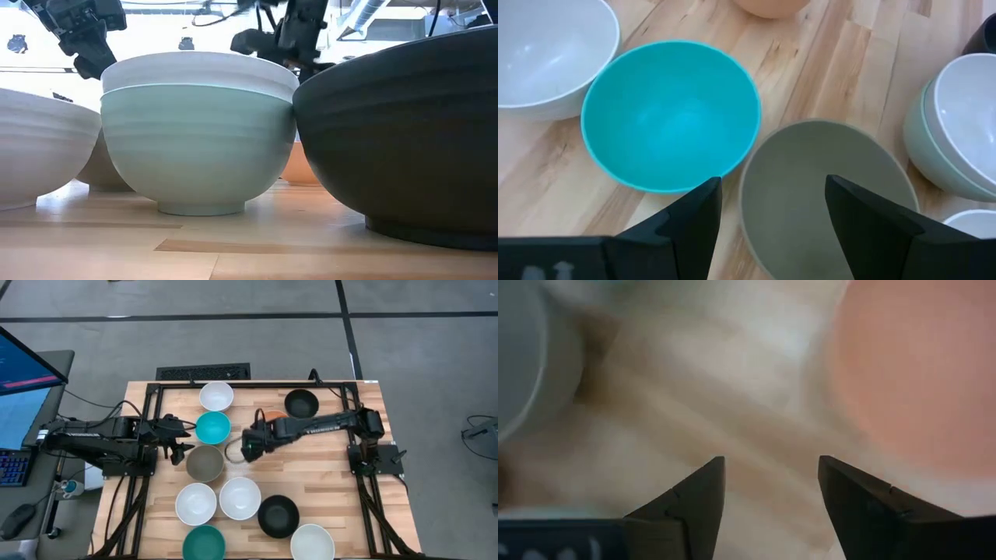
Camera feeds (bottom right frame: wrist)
(1) Please tell me how far I should go up or down in the tool frame to center on the orange bowl located at (922, 373). Measure in cm. Count down as positive.
Solution: -2
(2) In this wrist-cam shot, is the orange bowl located at (922, 373) on the left or the right side of the fingers?
Solution: right
(3) How far does the arm still need to advance before the fingertips are even with the orange bowl located at (922, 373)? Measure in cm.
Solution: 11
